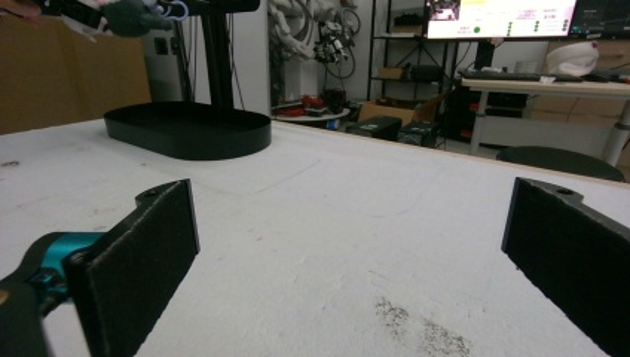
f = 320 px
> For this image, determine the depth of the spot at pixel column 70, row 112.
The spot at pixel column 70, row 112 sits about 1.7 metres away.
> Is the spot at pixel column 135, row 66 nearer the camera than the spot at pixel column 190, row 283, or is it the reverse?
The spot at pixel column 190, row 283 is nearer.
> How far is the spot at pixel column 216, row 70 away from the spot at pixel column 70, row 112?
They're about 1.6 metres apart.
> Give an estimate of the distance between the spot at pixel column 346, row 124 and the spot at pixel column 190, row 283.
It's about 3.2 metres.
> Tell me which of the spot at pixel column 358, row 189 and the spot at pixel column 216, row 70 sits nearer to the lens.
The nearer one is the spot at pixel column 358, row 189.
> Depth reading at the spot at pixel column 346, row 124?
Depth: 3.3 metres.
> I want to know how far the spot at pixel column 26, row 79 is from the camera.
1.5 metres from the camera.
